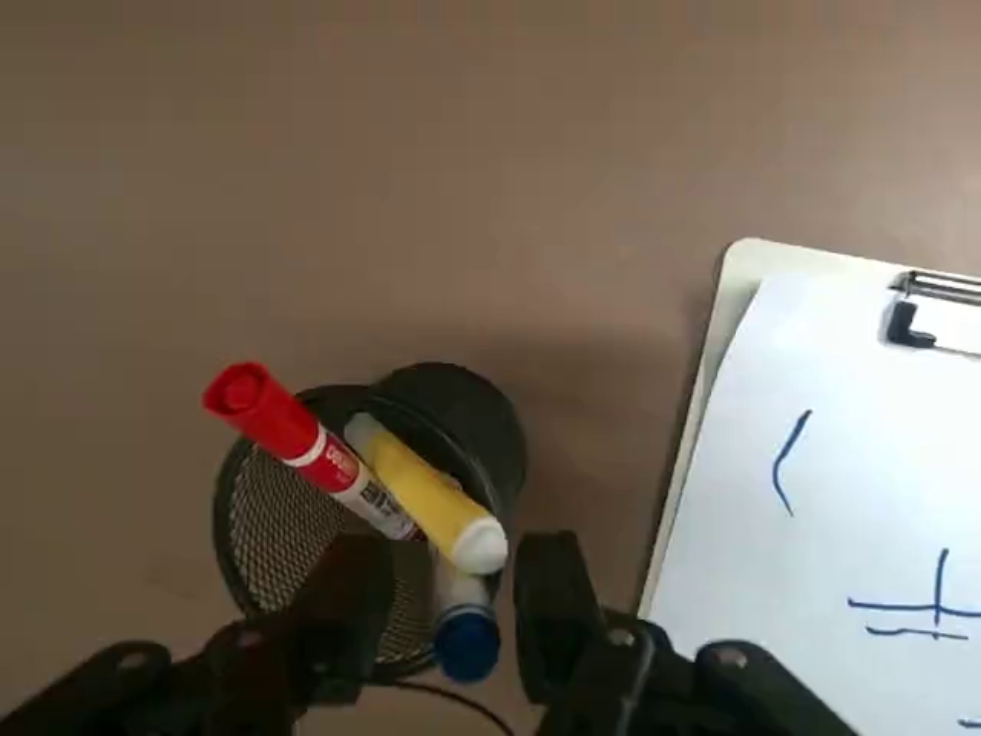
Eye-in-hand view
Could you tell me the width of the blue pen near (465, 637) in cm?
~1.3cm
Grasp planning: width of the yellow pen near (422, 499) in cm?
~1.6cm
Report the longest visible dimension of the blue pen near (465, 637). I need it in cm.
~2.4cm
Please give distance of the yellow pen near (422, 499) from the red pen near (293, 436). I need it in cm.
~4.0cm
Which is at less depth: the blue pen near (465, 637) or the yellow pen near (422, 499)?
The blue pen
